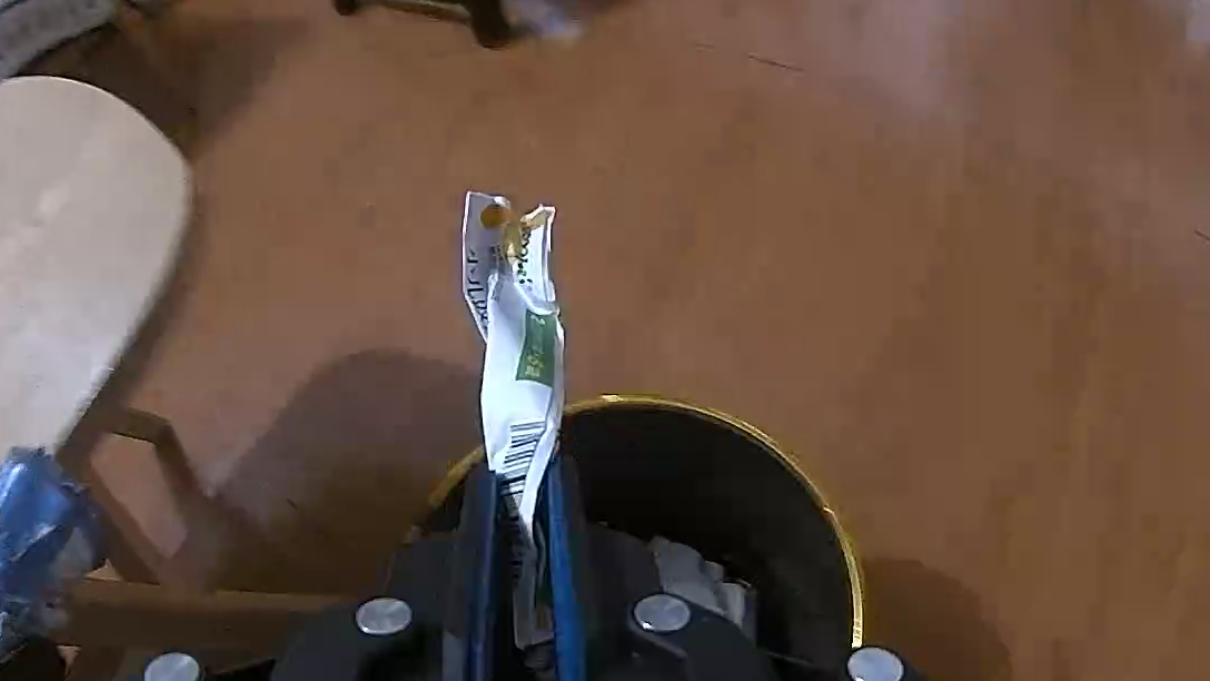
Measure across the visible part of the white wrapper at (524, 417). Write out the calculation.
Real size: about 1.5 cm
Edge pixels: (482, 421), (561, 415)
Apparent size = sqrt((561 - 482)^2 + (421 - 415)^2) = 79 px
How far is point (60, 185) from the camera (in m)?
0.303
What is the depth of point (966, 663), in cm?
43.1
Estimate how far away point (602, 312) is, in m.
0.705
